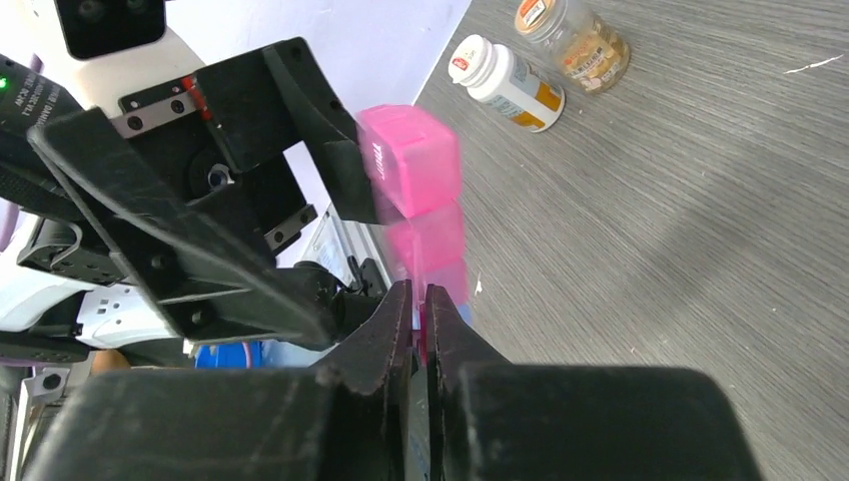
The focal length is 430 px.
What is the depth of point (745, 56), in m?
0.283
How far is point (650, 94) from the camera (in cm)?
33.2
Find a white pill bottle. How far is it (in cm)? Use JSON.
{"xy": [500, 79], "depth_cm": 35.8}
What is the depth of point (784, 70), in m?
0.263
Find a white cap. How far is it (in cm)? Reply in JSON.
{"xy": [470, 54], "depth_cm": 35.5}
